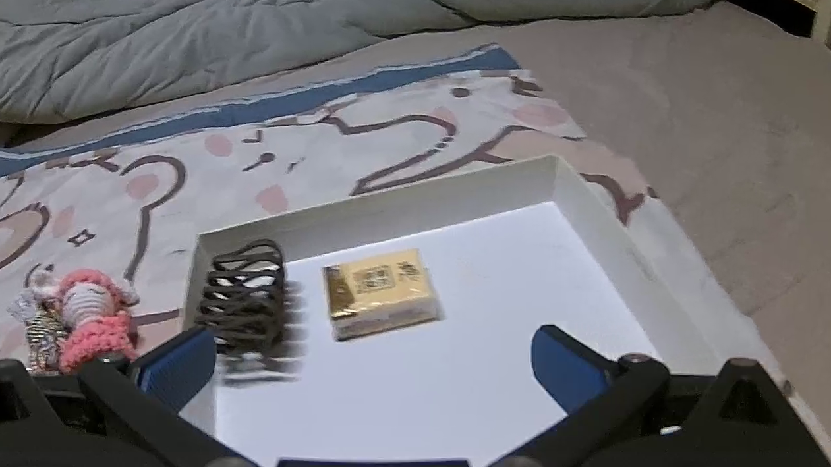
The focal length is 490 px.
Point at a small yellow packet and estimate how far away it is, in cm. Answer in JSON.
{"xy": [384, 292], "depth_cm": 34.0}
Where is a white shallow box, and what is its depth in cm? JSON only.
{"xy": [559, 180], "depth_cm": 41.1}
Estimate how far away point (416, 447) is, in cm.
27.6
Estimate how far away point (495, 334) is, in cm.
33.3
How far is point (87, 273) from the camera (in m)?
0.351
